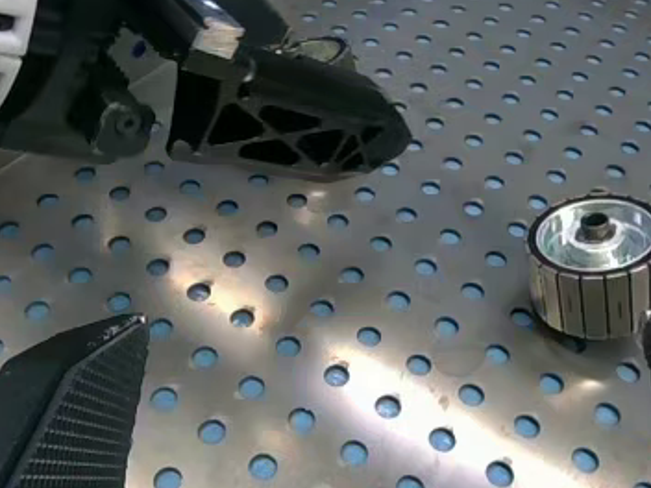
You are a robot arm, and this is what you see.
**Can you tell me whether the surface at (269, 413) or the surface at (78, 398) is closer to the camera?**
surface at (78, 398)

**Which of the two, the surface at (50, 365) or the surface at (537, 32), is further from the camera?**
surface at (537, 32)

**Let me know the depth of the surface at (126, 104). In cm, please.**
15.3

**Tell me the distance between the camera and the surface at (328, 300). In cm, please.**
21.3

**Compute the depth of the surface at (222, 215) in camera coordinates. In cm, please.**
23.4

